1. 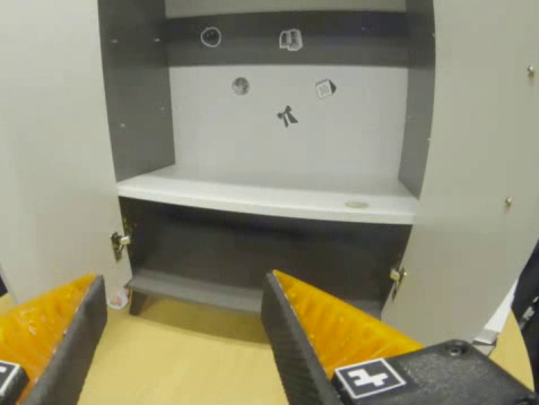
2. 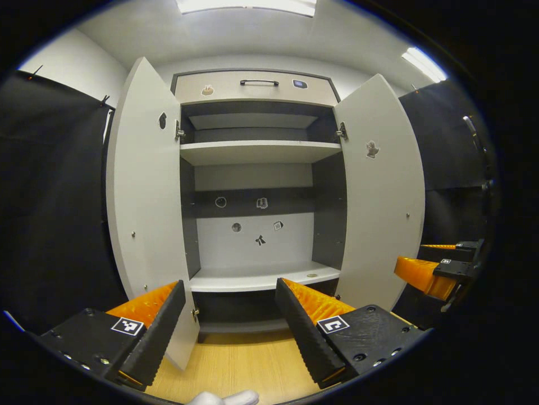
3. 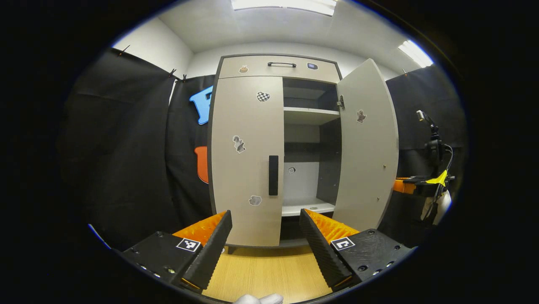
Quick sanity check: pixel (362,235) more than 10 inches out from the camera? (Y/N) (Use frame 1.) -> Y.
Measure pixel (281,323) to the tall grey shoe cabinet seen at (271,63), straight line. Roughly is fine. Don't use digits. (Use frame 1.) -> Twenty-eight inches.
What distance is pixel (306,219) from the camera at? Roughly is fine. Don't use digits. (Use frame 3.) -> Five inches.
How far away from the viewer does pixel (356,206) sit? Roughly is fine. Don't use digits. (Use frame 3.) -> Thirteen inches.
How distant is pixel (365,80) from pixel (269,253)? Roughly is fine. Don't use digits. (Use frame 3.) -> Thirty-seven inches.
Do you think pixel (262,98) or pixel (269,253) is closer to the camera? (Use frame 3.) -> Pixel (262,98).
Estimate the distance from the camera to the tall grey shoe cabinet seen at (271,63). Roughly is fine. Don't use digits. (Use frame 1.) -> Twenty-eight inches.
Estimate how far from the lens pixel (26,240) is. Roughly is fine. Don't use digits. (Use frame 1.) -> Sixteen inches.
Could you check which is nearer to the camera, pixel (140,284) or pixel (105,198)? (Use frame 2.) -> Pixel (140,284).
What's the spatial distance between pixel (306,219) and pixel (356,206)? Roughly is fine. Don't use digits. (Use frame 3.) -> Thirteen inches.
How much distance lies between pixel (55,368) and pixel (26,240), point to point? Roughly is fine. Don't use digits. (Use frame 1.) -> Sixteen inches.
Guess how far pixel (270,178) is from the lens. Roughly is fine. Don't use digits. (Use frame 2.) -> Twenty-nine inches.
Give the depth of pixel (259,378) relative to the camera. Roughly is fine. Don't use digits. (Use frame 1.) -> Twenty-five inches.
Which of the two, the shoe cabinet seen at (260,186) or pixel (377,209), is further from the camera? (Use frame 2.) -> The shoe cabinet seen at (260,186).
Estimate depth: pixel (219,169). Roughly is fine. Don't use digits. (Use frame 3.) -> Seventeen inches.
